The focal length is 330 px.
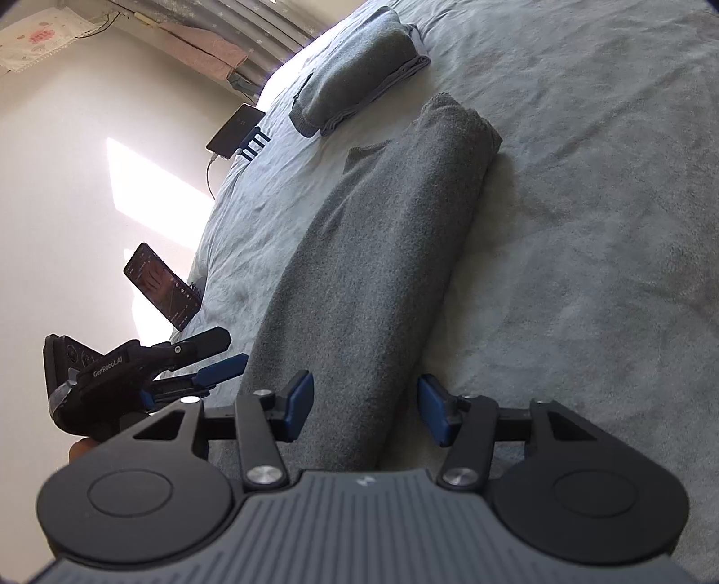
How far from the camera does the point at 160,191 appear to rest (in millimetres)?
1363

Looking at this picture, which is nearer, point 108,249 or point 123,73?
point 108,249

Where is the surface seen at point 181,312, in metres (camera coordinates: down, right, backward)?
(0.026, -0.321, -0.532)

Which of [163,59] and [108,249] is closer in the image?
[108,249]

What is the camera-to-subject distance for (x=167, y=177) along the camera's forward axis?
1.43 metres

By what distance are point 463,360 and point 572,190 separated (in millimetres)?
103

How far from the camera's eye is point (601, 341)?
10.5cm

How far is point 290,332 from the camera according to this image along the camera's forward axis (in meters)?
0.20

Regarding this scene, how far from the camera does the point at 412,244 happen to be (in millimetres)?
144

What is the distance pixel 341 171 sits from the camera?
336 mm

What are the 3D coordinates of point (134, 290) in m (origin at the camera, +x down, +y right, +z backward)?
(-0.030, -0.903, -1.102)

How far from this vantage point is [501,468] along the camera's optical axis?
104 mm

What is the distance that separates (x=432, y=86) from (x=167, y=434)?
1.157 ft

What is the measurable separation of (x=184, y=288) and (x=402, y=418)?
508 millimetres

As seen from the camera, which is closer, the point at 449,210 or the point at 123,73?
the point at 449,210

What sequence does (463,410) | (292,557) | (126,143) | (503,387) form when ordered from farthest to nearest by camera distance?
(126,143) → (503,387) → (463,410) → (292,557)

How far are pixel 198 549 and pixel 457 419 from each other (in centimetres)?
7.4

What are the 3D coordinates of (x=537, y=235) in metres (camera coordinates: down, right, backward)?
(-0.031, 0.085, -0.146)

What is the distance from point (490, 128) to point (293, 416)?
17.3cm

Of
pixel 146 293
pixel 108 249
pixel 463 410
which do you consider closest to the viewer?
pixel 463 410

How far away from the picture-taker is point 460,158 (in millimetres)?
149

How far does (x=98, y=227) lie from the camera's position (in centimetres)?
104.1

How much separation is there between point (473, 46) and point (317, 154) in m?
0.24
